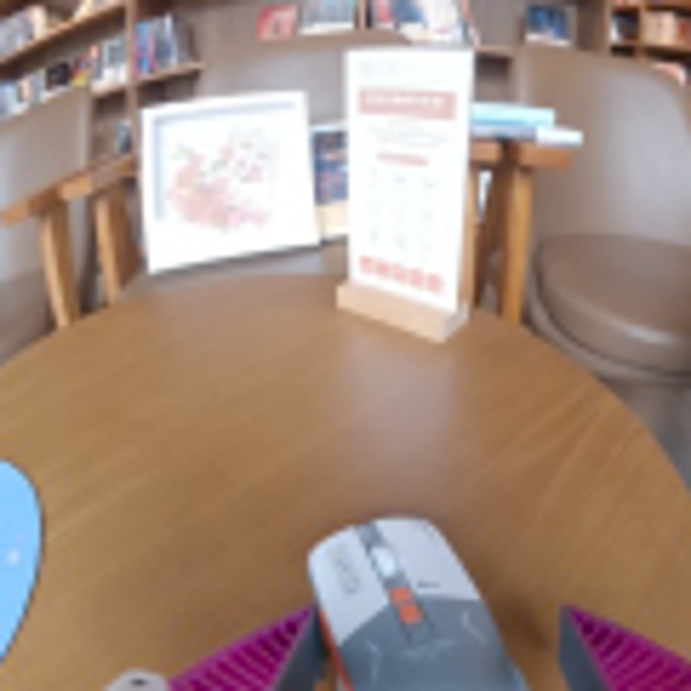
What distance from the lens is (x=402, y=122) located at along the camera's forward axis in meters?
0.329

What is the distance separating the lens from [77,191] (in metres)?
0.668

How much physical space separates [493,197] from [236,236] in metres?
0.409

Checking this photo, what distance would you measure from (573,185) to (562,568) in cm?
87.8

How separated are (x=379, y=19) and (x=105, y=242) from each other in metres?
1.277

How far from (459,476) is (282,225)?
0.639 m

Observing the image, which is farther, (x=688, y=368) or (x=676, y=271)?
(x=676, y=271)

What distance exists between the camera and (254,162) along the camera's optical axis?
0.799 meters

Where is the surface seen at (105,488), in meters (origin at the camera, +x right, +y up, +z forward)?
(-0.149, -0.078, 0.268)

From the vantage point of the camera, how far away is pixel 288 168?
81.1cm

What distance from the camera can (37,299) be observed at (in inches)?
32.24

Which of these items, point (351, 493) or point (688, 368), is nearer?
point (351, 493)

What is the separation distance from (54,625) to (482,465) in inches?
9.93

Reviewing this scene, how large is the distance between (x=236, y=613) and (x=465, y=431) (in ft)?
0.551

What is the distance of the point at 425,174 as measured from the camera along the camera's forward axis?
337mm

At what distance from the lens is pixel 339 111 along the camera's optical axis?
0.895 m

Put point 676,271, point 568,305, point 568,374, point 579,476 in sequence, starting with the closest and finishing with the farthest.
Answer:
point 579,476, point 568,374, point 568,305, point 676,271

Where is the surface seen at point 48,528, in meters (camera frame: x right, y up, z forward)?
(-0.184, -0.096, 0.243)

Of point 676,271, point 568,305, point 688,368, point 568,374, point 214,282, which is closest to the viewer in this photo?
point 568,374

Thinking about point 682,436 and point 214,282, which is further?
point 682,436

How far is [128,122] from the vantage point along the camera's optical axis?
5.682 feet

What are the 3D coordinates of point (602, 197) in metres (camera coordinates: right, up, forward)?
(0.498, 0.321, 0.889)

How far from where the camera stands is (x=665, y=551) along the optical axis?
200 mm
